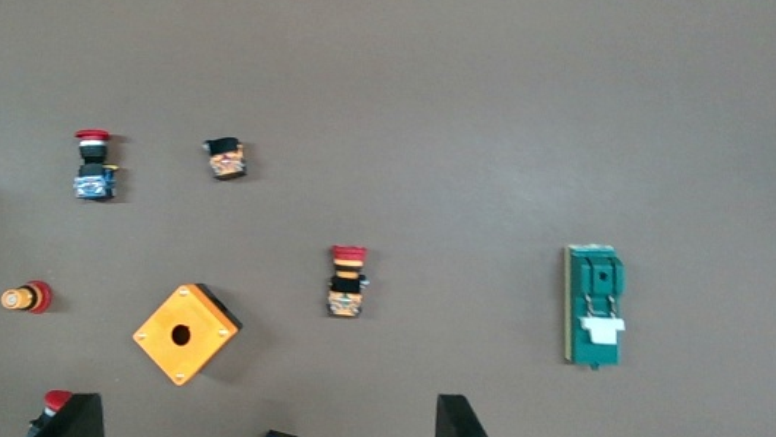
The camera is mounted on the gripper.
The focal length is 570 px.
Input: What distance separates the orange box at (184,333) from the camera? Answer in inches. A rough figure will do.
Output: 23 in
Input: distance from camera to the switch at (594,304)? Answer in inches. A rough figure will do.
Output: 22 in
Input: Looking at this picture, how long is the switch at (594,304)? Answer in inches. A rough figure will do.
Output: 5 in
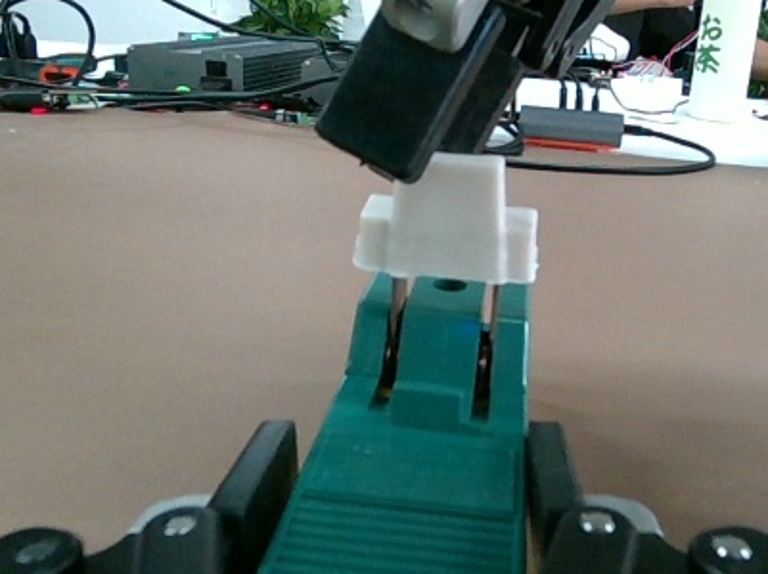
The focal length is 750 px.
Input: What distance separates the white lever at (445,222) from the camera? Answer in inches. A rough figure will do.
Output: 7 in
